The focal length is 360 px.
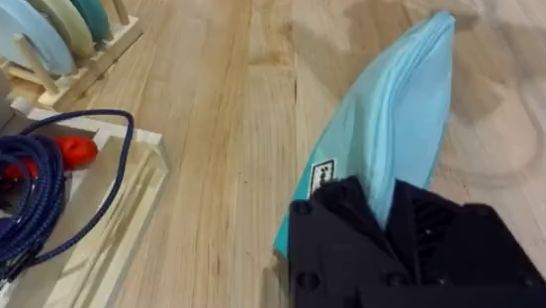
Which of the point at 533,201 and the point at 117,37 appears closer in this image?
the point at 533,201

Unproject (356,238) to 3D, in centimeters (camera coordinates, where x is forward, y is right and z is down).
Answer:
(12.0, 2.8, 2.8)

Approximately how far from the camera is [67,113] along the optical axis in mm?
253

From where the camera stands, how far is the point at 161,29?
0.38 meters

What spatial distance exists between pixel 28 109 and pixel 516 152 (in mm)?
384

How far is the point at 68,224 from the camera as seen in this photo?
0.709ft

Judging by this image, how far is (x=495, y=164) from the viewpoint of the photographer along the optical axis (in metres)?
0.30

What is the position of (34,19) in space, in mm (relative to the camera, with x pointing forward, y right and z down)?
(248, -160, -90)

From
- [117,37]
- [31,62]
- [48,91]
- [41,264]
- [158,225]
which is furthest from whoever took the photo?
[117,37]

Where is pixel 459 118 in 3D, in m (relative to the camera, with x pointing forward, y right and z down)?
(0.325, 0.170, -0.033)

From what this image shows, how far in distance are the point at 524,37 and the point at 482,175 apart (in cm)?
21.8

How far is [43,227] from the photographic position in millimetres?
197

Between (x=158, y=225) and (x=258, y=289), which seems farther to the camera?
(x=158, y=225)

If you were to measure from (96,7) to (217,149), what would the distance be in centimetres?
14.9

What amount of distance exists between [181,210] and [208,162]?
0.146 feet

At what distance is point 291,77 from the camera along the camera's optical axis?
347mm

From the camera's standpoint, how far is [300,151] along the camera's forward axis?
0.973 ft

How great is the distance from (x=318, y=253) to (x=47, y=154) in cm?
17.5

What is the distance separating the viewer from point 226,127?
308 mm

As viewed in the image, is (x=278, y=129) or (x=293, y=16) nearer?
(x=278, y=129)

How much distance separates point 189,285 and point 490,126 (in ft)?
0.94

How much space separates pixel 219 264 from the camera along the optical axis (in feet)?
0.79

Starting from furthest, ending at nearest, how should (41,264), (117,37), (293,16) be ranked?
(293,16) → (117,37) → (41,264)
